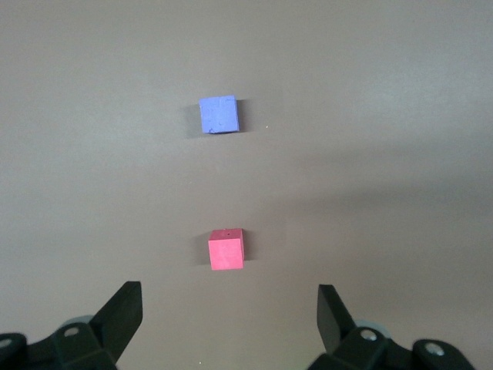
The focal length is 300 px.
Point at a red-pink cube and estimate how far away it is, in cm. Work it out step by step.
Location: (227, 250)
Opposite edges: (225, 229), (227, 269)
Span in the image = √((227 − 225)² + (269 − 229)²) = 40 px
Physical span ≈ 7.9 cm
Depth = focal length × physical span ÷ span in the image = 300 × 7.9 ÷ 40 = 59.2 cm
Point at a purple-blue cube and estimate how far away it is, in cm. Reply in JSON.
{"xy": [219, 115], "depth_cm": 51.0}
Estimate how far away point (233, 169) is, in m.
0.584
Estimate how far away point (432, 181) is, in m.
0.581
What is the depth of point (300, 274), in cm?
61.9
